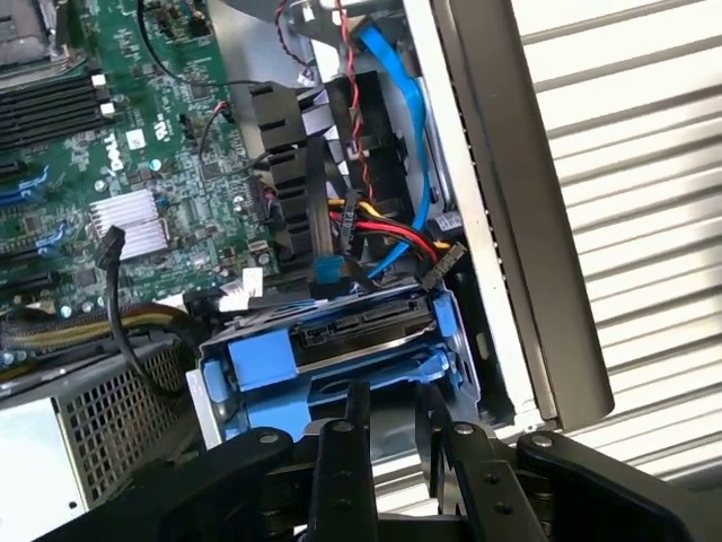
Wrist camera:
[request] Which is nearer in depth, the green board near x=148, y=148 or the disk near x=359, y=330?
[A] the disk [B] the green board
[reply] A
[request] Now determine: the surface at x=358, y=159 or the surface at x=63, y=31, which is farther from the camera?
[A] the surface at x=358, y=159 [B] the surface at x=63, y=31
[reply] B
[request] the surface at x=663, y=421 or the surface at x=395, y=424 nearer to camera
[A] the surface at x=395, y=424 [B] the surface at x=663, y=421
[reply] A
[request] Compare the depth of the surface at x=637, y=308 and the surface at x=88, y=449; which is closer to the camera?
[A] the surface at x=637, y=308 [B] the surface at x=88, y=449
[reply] B
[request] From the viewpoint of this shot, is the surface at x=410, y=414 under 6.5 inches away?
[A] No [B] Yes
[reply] A
